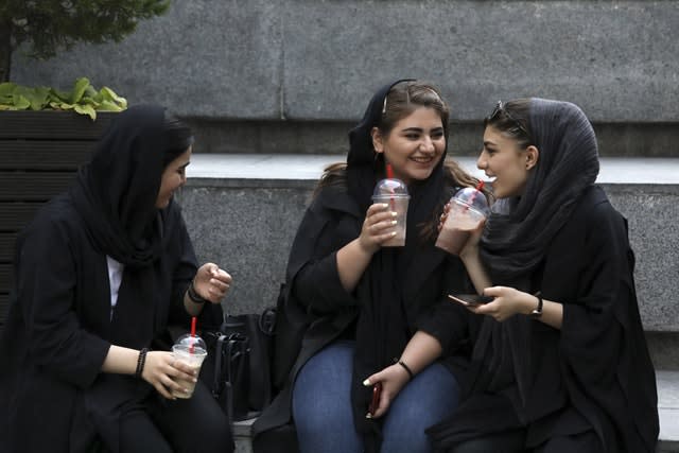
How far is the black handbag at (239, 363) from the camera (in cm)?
756.6
